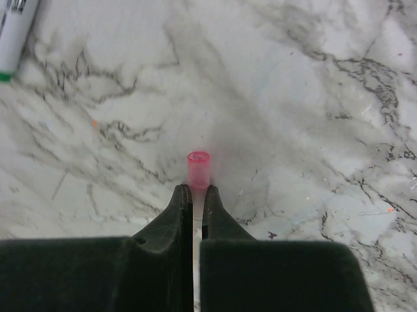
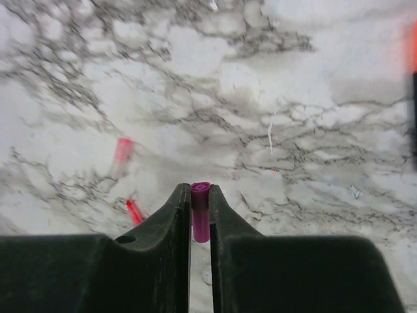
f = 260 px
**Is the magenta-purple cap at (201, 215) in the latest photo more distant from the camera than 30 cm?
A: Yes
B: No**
B

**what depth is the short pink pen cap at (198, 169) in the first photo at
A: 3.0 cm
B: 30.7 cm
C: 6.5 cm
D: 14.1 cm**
D

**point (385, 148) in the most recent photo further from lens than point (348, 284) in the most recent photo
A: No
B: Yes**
B

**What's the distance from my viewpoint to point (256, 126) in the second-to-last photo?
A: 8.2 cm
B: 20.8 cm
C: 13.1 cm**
C

